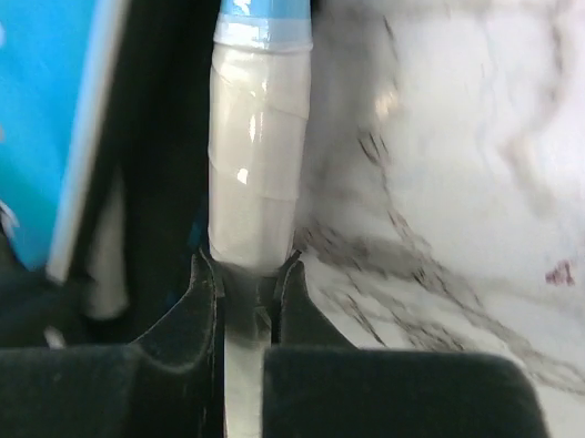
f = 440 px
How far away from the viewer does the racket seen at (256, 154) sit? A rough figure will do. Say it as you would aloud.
eleven centimetres
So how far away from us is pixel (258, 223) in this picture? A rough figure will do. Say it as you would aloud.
twelve centimetres
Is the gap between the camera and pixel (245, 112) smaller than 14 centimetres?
yes
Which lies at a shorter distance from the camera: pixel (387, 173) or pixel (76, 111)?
pixel (76, 111)
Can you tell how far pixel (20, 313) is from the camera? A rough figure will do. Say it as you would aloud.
thirteen centimetres
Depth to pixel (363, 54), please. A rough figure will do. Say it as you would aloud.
thirteen centimetres
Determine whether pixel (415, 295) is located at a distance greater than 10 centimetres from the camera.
yes
